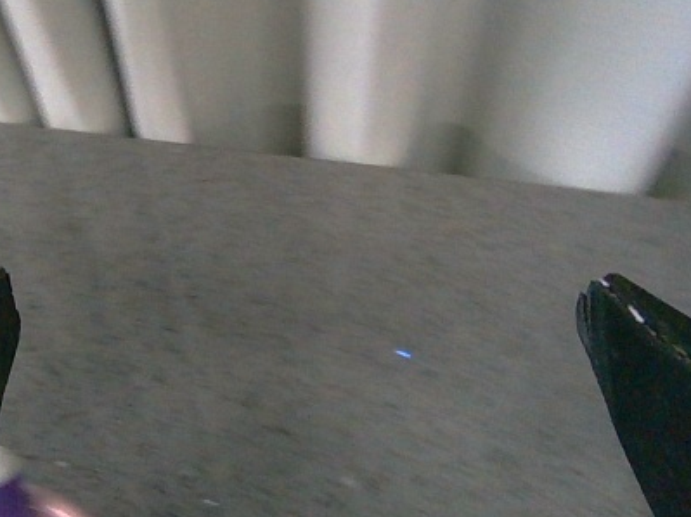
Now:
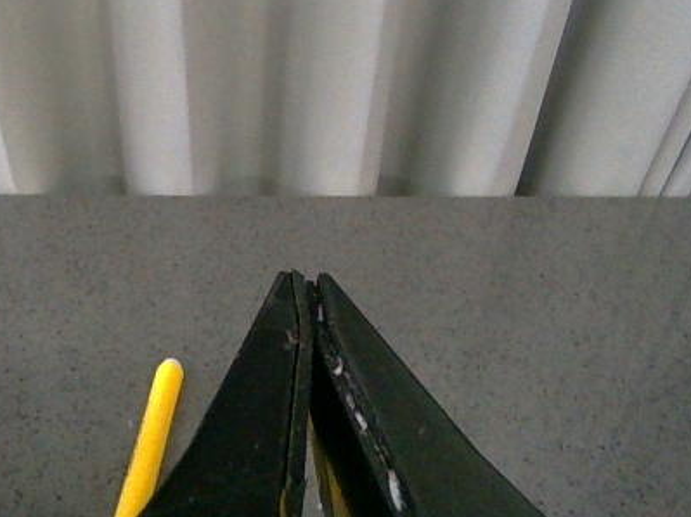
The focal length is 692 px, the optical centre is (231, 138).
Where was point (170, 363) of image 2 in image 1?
out of view
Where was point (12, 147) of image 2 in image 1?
[379, 107]
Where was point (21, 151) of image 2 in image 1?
[386, 109]
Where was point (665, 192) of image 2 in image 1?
out of view
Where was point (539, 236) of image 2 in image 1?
out of view
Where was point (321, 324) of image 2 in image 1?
on the gripper
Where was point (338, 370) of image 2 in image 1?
on the gripper
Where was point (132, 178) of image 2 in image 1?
[525, 151]
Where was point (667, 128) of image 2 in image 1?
out of view
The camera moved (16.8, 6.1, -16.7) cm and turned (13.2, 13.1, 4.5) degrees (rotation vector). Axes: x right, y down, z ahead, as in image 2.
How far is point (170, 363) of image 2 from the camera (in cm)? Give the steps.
Match in image 1: out of view, so can't triangulate
Estimated depth ≈ 40.3 cm
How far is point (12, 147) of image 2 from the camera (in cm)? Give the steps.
Match in image 1: (379, 107)
Lens distortion: small
Corrected for the turn = (379, 107) rotated by (-13.2, -13.1, -4.5) degrees = (222, 262)
Shift in x = 222 - 12 = 210 px
Pixels from centre = 222 - 231 = -9 px
Depth = (focal length · move right - pixels from centre · move ahead) / shift = (692 · 16.8 - (-9) · (-16.7)) / 210 = (11625.6 - 150.3) / 210 = 11475.3 / 210 = 54.6 cm
